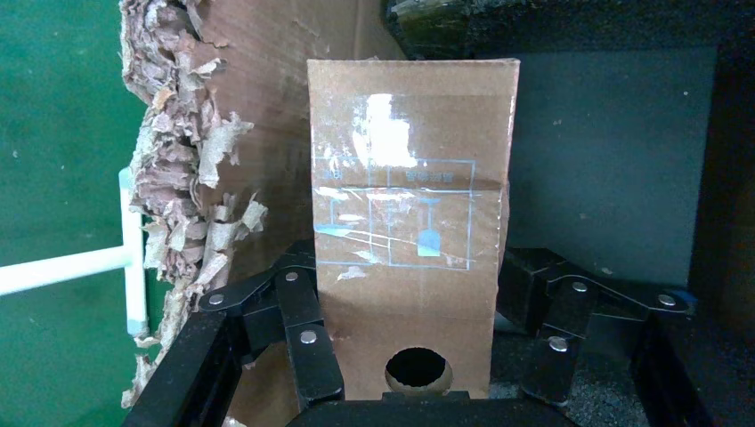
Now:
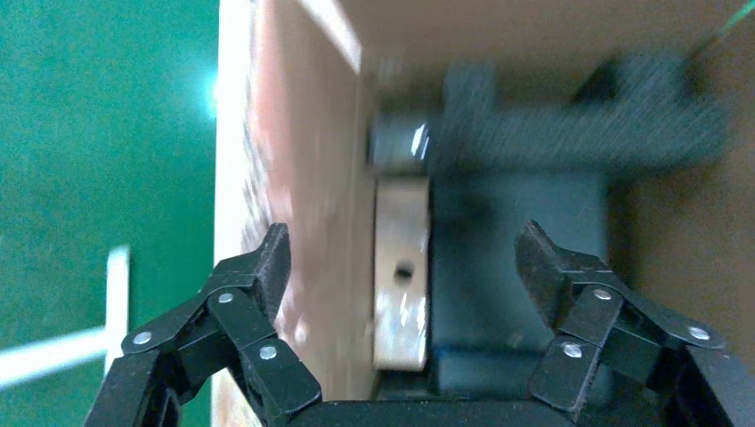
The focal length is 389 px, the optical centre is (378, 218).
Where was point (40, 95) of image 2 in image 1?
out of view
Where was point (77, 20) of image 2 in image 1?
out of view
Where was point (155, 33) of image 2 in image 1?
out of view
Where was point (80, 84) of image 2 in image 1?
out of view
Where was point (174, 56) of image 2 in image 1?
out of view
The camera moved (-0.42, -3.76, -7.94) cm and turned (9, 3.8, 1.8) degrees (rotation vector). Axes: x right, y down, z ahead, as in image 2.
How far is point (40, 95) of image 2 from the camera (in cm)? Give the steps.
Same point in image 1: out of view, so can't triangulate
Depth by eye ≈ 44.5 cm
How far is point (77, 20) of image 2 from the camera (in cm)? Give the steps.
Same point in image 1: out of view, so can't triangulate
Depth by eye ≈ 43.4 cm
